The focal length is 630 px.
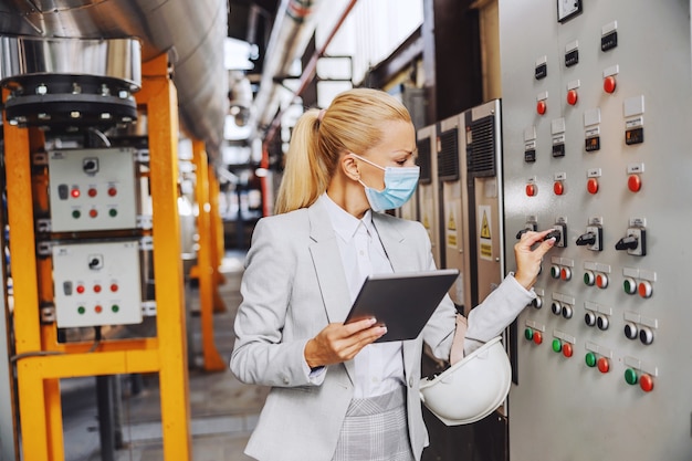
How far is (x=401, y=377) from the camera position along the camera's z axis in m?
1.77

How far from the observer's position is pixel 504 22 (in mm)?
2506

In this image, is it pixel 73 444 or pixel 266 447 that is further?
pixel 73 444

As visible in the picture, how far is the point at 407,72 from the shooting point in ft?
18.4

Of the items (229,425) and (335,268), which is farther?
(229,425)

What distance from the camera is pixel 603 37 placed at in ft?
6.14

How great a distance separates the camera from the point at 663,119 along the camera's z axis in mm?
1627

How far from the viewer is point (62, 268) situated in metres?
3.27

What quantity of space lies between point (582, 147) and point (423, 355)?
7.55 feet

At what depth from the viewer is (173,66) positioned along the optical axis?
3.35 m

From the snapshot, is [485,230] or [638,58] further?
[485,230]

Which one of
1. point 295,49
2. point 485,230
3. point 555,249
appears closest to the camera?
point 555,249

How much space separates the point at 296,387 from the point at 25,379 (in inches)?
85.0

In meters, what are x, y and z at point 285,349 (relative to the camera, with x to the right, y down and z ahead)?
(-0.15, 0.30, 1.59)

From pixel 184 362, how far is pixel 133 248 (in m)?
0.69

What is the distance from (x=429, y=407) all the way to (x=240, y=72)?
8514mm

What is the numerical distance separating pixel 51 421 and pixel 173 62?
2031 mm

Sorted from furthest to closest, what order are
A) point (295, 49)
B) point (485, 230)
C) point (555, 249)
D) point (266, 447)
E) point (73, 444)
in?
1. point (295, 49)
2. point (73, 444)
3. point (485, 230)
4. point (555, 249)
5. point (266, 447)

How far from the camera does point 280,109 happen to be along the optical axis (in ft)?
40.5

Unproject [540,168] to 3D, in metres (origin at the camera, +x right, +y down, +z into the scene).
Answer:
(0.70, -0.22, 2.28)

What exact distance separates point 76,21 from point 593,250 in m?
1.94

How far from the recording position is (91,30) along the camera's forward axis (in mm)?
2402

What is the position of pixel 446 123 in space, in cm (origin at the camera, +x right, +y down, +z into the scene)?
(52, -56, 329)
